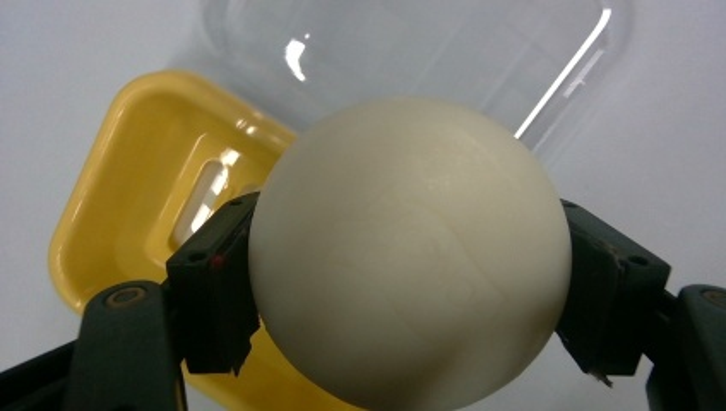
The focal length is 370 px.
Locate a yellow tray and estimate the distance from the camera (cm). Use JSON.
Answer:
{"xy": [129, 197], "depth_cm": 13.6}

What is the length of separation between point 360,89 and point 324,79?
0.58 inches

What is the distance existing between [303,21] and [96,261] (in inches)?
4.70

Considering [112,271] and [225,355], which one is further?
[112,271]

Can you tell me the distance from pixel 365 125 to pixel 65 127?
162mm

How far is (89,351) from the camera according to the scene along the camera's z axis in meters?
0.05

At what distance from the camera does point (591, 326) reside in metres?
0.07

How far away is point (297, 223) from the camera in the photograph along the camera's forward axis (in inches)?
2.66

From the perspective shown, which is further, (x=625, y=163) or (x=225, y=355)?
(x=625, y=163)

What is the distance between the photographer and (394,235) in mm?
64

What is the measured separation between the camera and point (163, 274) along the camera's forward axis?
0.500 ft

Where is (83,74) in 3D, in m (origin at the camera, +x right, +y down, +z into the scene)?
(-0.120, -0.056, 0.157)

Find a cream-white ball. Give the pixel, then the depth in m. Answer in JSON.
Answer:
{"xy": [411, 249], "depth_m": 0.063}

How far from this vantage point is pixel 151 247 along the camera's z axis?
0.15 m

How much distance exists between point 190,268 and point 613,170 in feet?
0.48

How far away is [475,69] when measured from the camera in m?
0.14

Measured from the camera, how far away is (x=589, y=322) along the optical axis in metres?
0.07

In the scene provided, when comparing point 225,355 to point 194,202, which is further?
point 194,202

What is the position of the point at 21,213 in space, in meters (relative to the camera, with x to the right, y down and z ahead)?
(-0.158, 0.003, 0.171)
